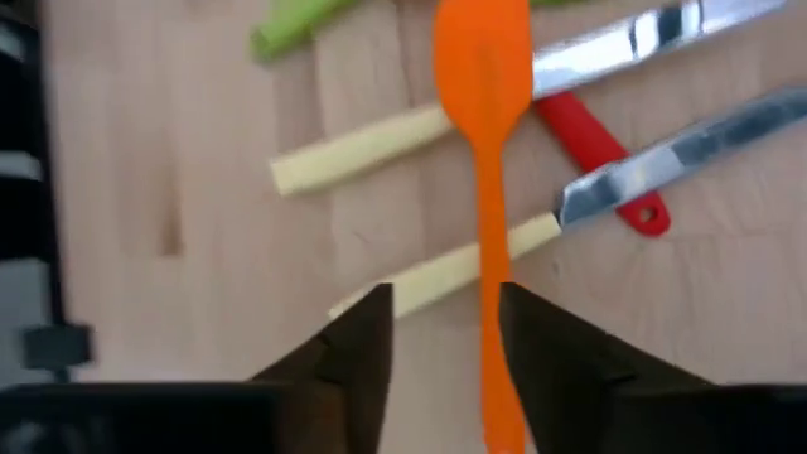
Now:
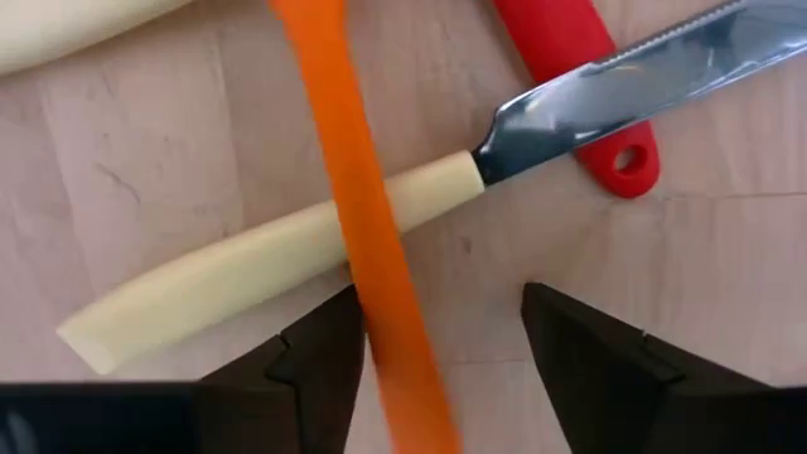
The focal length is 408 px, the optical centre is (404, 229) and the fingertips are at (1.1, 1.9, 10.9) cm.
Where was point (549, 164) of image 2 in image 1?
[601, 219]
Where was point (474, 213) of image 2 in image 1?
[558, 249]
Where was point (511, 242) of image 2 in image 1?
[583, 266]
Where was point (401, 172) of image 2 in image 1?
[514, 227]
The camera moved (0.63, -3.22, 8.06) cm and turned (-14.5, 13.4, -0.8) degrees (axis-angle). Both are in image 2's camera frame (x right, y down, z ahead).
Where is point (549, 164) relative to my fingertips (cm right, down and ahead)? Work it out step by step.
Match in image 1: (601, 219)
Lens distortion: small
With the camera's turn undone = (601, 219) rotated by (14.5, -13.4, 0.8) degrees = (499, 119)
Parallax in x = 499 - 549 = -50 px
Pixels from centre = 499 - 404 = 95 px
Depth = (focal length * move right - pixels from centre * move ahead) / parallax = (408 * 0.63 - 95 * 8.06) / (-50) = (257.04 - 765.7) / (-50) = -508.66 / (-50) = 10.2 cm
Right of the camera = (x - centre x) * depth / focal length = (549 - 404) * 10.2 / 408 = 3.6 cm
Down from the camera = (y - centre y) * depth / focal length = (164 - 229) * 10.2 / 408 = -1.6 cm
Offset = (right, down, depth) - fingertips = (3.6, -1.6, 10.2) - (1.1, 1.9, 10.9) = (2.5, -3.5, -0.7) cm
Between the fingers? no
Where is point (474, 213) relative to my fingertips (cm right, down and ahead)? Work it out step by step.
Match in image 1: (558, 249)
Lens distortion: small
With the camera's turn undone = (558, 249) rotated by (14.5, -13.4, 0.8) degrees = (458, 147)
Parallax in y = 147 - 213 = -66 px
Pixels from centre = 147 - 229 = -82 px
Depth = (focal length * move down - pixels from centre * move ahead) / parallax = (408 * (-3.22) - (-82) * 8.06) / (-66) = (-1313.76 - (-660.92)) / (-66) = -652.84 / (-66) = 9.9 cm
Right of the camera = (x - centre x) * depth / focal length = (474 - 404) * 9.9 / 408 = 1.7 cm
Down from the camera = (y - centre y) * depth / focal length = (213 - 229) * 9.9 / 408 = -0.4 cm
Offset = (right, down, depth) - fingertips = (1.7, -0.4, 9.9) - (1.1, 1.9, 10.9) = (0.6, -2.3, -1.0) cm
Between the fingers? no
